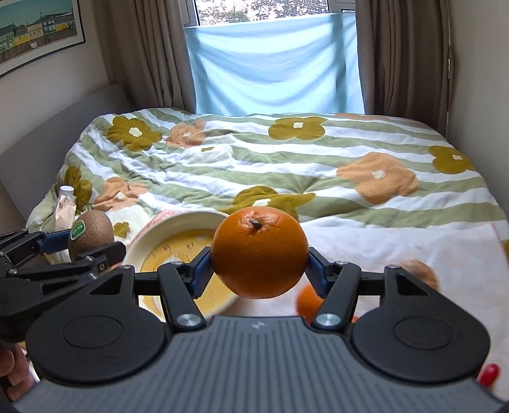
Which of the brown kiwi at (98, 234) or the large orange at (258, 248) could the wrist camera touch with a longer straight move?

The brown kiwi

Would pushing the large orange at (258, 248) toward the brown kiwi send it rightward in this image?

No

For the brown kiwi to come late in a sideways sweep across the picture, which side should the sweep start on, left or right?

Right

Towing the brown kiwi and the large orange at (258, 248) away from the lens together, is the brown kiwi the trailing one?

No

